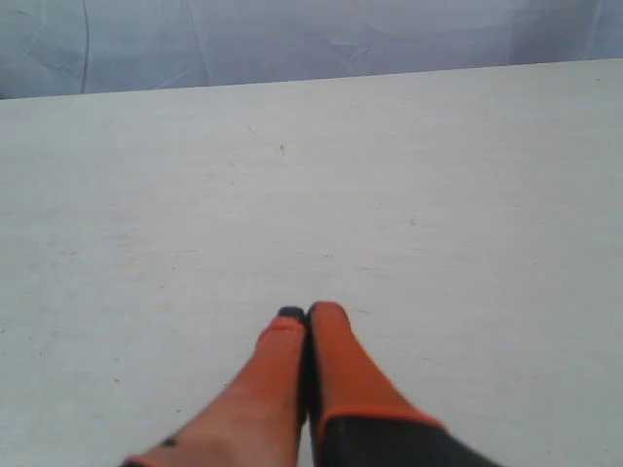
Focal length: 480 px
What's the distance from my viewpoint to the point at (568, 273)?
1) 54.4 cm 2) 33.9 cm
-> 2
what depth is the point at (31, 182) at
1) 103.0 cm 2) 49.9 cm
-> 2
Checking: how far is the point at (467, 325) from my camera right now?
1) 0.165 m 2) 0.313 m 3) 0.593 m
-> 2
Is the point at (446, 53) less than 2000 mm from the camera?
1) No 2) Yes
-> 2
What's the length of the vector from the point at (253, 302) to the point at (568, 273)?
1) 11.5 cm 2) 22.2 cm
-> 2
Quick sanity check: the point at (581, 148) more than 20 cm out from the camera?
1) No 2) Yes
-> 2
